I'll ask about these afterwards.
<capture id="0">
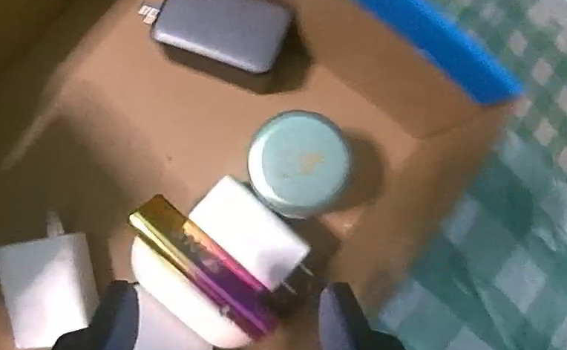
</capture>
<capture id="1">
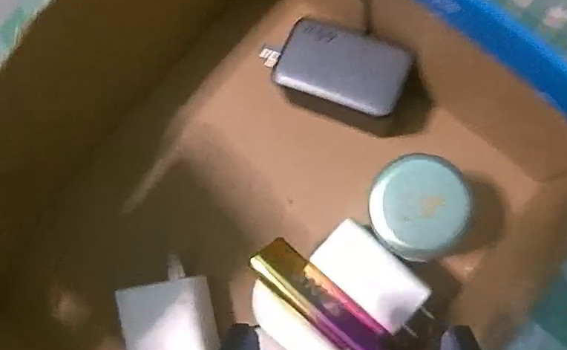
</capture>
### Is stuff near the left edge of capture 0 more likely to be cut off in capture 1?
no

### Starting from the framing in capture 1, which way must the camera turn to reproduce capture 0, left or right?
right

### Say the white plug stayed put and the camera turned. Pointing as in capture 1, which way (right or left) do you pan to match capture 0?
right

